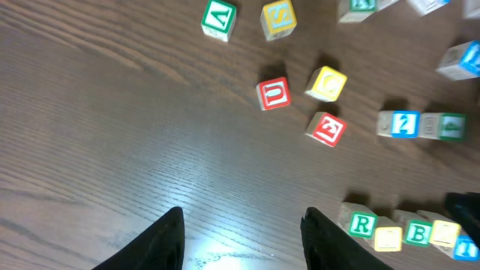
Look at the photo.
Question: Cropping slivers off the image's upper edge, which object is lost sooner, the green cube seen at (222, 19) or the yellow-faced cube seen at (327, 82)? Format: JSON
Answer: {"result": "the green cube"}

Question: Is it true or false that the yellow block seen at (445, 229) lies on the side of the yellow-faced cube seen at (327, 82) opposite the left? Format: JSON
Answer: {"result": "true"}

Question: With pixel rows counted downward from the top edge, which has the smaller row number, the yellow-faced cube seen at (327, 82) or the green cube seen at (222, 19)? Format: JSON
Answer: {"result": "the green cube"}

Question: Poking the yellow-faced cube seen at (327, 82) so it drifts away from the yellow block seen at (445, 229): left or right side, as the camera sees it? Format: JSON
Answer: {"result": "right"}

